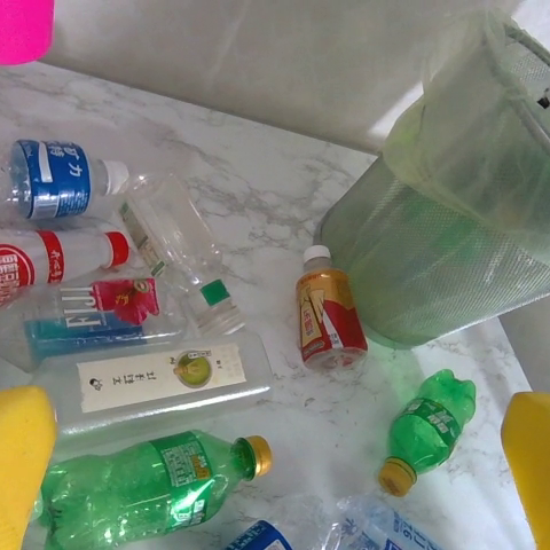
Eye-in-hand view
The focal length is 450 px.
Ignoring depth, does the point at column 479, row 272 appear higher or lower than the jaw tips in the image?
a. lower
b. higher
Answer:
b
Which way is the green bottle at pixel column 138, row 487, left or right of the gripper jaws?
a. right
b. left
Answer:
b
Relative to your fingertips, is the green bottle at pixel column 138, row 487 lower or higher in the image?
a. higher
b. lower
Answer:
b
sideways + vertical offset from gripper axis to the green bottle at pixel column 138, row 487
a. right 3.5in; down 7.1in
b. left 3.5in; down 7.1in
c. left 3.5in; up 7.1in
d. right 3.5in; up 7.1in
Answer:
b
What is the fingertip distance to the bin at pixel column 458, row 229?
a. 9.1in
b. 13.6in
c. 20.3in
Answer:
b
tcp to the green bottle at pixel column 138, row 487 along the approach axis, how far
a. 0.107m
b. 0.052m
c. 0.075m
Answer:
a
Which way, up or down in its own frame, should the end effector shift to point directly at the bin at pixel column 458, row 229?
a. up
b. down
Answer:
b
